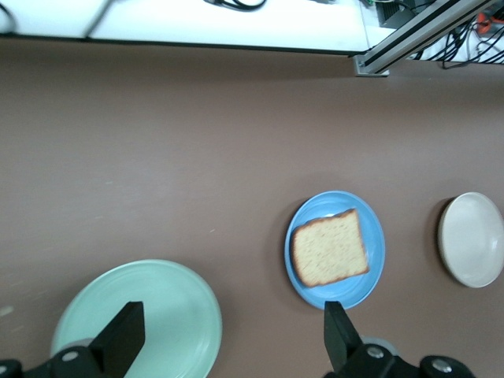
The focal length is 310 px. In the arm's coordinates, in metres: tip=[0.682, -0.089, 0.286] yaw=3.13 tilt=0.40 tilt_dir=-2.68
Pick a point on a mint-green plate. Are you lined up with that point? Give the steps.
Mint-green plate: pixel (181, 306)
Where the gripper would land: (175, 254)
Offset right in the picture: about 0.008 m
Offset up in the picture: about -0.073 m
Picture right, in the arm's axes = (cos(yaw), sin(yaw)) = (cos(3.13), sin(3.13)) = (-1.000, 0.012)
Picture up, in the arm's axes = (-sin(yaw), cos(yaw)) = (-0.012, -1.000)
Move = offset right * picture right + offset up * picture up = 0.008 * (-1.000, 0.012) + (-0.073) * (-0.012, -1.000) = (-0.007, 0.073) m
New position = tip + move = (0.682, -0.089) + (-0.007, 0.073) = (0.675, -0.016) m
Length of the move = sqrt((-0.007)^2 + 0.073^2) = 0.073 m
Lined up (within 0.02 m)? 0.073 >= 0.02, so no
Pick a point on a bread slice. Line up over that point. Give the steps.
Bread slice: pixel (327, 250)
Where the gripper would land: (175, 254)
Offset right in the picture: about 0.247 m
Offset up in the picture: about -0.004 m
Picture right, in the arm's axes = (cos(yaw), sin(yaw)) = (cos(3.13), sin(3.13)) = (-1.000, 0.012)
Picture up, in the arm's axes = (-sin(yaw), cos(yaw)) = (-0.012, -1.000)
Move = offset right * picture right + offset up * picture up = 0.247 * (-1.000, 0.012) + (-0.004) * (-0.012, -1.000) = (-0.247, 0.007) m
New position = tip + move = (0.682, -0.089) + (-0.247, 0.007) = (0.435, -0.082) m
Length of the move = sqrt((-0.247)^2 + 0.007^2) = 0.247 m
Lined up before moving (within 0.02 m)? 0.247 >= 0.02, so no
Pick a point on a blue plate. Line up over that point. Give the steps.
Blue plate: pixel (350, 290)
Where the gripper would land: (175, 254)
Offset right in the picture: about 0.298 m
Offset up in the picture: about -0.079 m
Picture right, in the arm's axes = (cos(yaw), sin(yaw)) = (cos(3.13), sin(3.13)) = (-1.000, 0.012)
Picture up, in the arm's axes = (-sin(yaw), cos(yaw)) = (-0.012, -1.000)
Move = offset right * picture right + offset up * picture up = 0.298 * (-1.000, 0.012) + (-0.079) * (-0.012, -1.000) = (-0.297, 0.083) m
New position = tip + move = (0.682, -0.089) + (-0.297, 0.083) = (0.385, -0.006) m
Length of the move = sqrt((-0.297)^2 + 0.083^2) = 0.308 m
Lined up before moving (within 0.02 m)? 0.308 >= 0.02, so no
